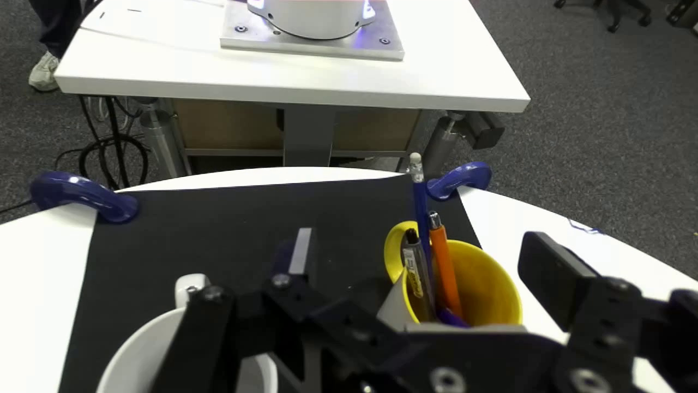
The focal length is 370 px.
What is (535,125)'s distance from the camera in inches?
68.05

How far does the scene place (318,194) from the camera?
0.401 meters

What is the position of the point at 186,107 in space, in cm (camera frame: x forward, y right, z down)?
(68.3, -28.8, -16.2)

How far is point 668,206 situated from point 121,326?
1951 mm

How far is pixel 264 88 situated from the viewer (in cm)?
46.2

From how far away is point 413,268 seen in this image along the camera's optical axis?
0.246 m

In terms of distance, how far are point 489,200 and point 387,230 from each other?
5.34 inches

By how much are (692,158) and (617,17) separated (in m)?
1.244

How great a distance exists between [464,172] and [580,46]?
2.424 m

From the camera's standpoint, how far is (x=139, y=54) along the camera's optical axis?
1.497ft

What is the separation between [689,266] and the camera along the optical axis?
53.59 inches

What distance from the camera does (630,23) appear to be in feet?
8.386

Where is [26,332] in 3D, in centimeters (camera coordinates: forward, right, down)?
(28.5, -24.2, 10.4)

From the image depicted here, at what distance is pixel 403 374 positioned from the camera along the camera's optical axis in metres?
0.072

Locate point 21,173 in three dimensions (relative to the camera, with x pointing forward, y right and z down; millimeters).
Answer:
(1188, -1023, -72)

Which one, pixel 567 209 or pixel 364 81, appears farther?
pixel 567 209

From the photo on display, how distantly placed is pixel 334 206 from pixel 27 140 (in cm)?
138.8

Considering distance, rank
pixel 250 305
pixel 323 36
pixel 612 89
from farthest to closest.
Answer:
pixel 612 89, pixel 323 36, pixel 250 305

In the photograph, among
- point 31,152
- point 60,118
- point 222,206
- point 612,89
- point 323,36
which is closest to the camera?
point 222,206

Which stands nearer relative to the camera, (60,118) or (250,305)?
(250,305)

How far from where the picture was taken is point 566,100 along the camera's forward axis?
1.889 metres

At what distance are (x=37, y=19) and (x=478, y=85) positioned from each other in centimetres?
205.0

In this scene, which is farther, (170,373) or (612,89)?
(612,89)
